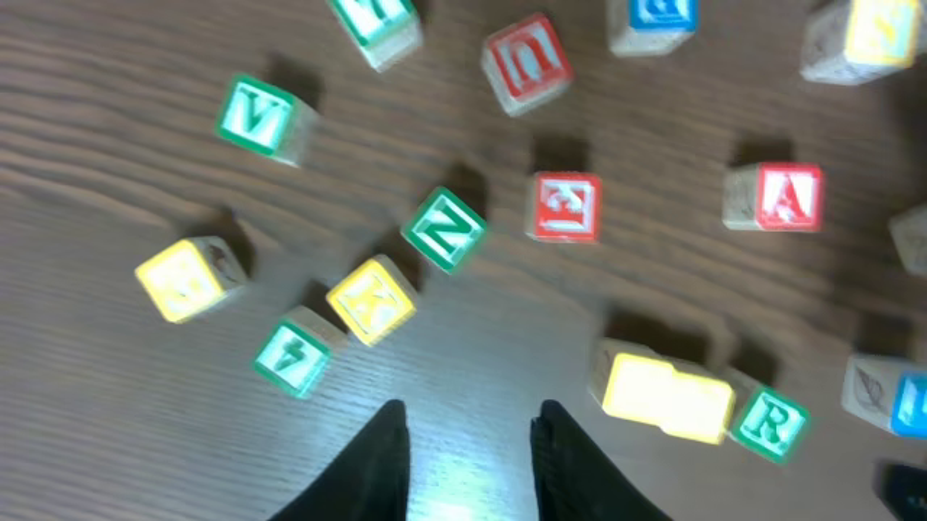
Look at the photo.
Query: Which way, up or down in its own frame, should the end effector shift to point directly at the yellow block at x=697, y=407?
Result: Down.
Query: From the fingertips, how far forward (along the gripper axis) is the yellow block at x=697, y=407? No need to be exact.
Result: ~4 inches.
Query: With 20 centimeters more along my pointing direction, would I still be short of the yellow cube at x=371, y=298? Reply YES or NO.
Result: NO.
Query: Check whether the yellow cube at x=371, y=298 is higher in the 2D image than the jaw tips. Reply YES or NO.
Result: YES.
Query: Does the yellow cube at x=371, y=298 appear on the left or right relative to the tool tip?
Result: Left.
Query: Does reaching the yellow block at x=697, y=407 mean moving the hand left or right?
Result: Right.
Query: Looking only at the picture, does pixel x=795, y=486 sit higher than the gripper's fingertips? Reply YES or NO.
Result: NO.
